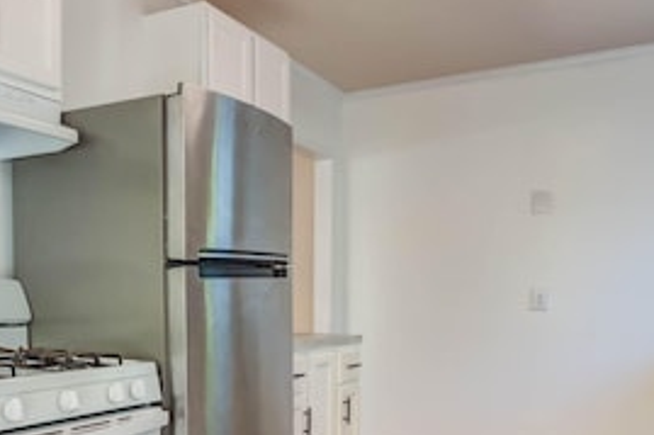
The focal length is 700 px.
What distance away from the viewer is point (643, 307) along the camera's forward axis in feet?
13.0

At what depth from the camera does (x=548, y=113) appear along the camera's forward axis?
169 inches

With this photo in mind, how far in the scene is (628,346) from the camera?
3972 mm

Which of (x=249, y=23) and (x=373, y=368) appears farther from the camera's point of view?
(x=373, y=368)

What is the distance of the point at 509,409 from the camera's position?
417 cm

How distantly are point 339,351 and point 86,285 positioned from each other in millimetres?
1510

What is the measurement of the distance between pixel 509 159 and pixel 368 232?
0.96 metres

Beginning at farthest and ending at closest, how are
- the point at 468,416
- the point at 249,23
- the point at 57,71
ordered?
the point at 468,416 > the point at 249,23 > the point at 57,71

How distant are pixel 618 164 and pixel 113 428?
10.8ft

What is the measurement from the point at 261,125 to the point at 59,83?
0.67 meters

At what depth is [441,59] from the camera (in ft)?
13.8

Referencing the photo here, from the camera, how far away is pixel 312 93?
4436 mm

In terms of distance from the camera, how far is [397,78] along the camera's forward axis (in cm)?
455

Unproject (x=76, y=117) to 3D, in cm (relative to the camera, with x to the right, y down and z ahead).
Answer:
(-80, -31, 220)

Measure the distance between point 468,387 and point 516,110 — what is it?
1664 millimetres

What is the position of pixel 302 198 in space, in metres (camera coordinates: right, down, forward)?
(-0.18, -0.12, 4.84)

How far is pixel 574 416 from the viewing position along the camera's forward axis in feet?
13.2

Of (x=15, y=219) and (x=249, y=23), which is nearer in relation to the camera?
(x=15, y=219)

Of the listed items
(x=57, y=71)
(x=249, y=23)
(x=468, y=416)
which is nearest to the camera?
(x=57, y=71)

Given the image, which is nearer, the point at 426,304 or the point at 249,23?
the point at 249,23

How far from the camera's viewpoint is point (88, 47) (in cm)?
267

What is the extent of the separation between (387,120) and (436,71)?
460 mm

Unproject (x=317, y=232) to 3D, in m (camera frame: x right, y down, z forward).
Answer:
(-0.08, 0.11, 4.64)
